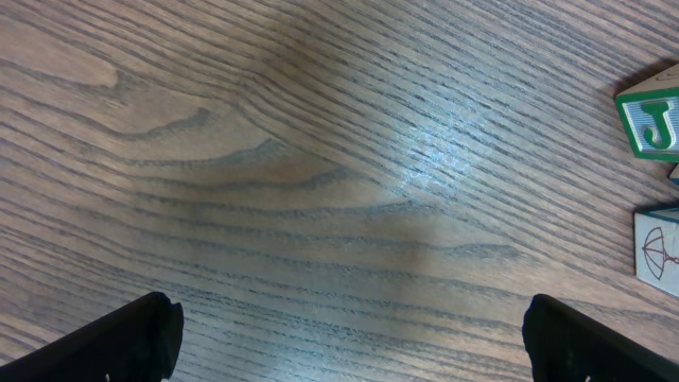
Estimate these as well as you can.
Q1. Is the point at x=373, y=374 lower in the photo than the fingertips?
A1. yes

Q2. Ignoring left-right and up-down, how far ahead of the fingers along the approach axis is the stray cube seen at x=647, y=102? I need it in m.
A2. 0.058 meters

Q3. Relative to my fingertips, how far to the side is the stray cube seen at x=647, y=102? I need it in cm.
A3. 11.4 centimeters right

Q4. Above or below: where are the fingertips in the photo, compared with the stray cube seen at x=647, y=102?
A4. below

